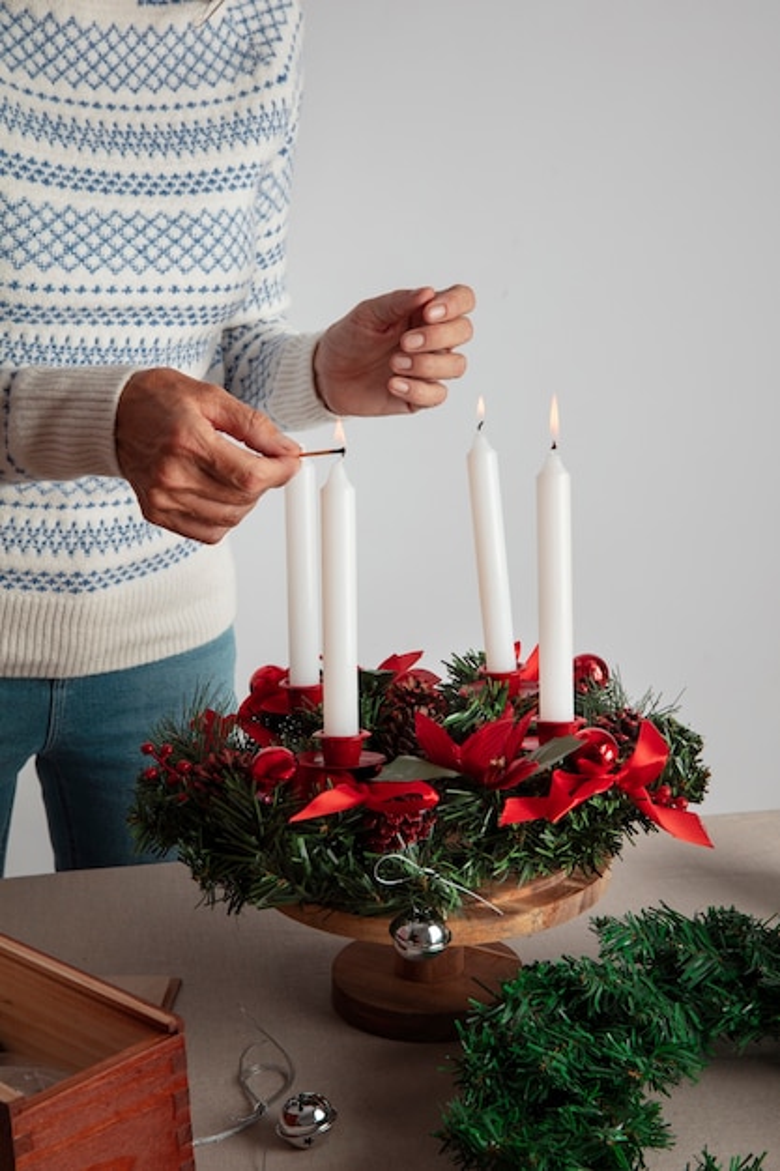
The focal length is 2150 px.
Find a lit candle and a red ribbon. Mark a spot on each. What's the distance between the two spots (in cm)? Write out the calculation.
Lit candle: pixel (556, 586), depth ≈ 136.1 cm
Red ribbon: pixel (606, 780), depth ≈ 131.1 cm
Gap across the image ≈ 12.2 cm
Depth gap = 136.1 - 131.1 = 5.0 cm
Total distance = √(gap across the image² + depth gap²) = √(12.2² + 5.0²) = 13.2 cm
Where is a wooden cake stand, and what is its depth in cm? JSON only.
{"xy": [453, 969], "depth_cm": 140.6}
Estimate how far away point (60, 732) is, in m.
1.817
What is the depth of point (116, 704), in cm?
183.7
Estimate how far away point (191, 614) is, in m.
1.907
